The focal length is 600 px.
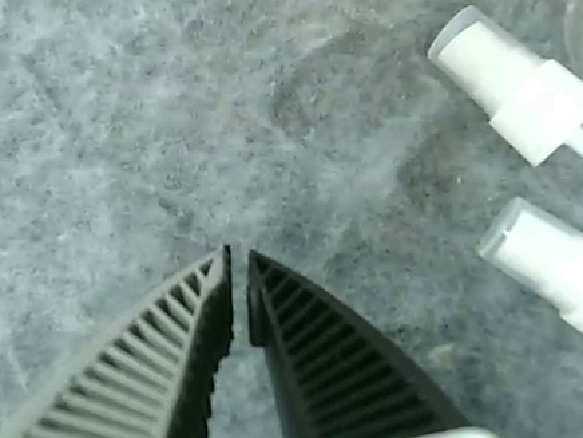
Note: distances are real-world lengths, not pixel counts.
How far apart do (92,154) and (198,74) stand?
0.033 meters

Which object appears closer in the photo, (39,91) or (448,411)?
(448,411)

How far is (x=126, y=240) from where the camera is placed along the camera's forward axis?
14.7 cm

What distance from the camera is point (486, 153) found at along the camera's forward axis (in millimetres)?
147

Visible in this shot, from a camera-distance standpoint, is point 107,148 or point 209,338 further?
point 107,148

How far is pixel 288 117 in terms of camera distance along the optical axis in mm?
150

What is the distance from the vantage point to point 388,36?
6.03 inches

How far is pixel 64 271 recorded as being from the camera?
0.146 metres

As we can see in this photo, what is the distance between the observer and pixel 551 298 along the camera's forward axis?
133 millimetres

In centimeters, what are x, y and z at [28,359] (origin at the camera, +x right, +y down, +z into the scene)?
(-6.1, 3.3, 14.3)

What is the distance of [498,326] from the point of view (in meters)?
0.141

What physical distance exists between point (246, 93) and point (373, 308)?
0.203 ft

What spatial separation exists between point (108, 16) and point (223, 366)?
0.094m

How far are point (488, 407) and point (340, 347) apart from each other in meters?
0.057

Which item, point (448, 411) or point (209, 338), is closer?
point (448, 411)

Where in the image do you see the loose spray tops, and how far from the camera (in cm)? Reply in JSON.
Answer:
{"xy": [518, 93], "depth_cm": 13.6}

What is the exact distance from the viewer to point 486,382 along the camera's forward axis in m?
0.139

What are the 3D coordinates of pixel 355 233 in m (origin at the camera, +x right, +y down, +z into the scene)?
(0.015, 0.004, 0.145)
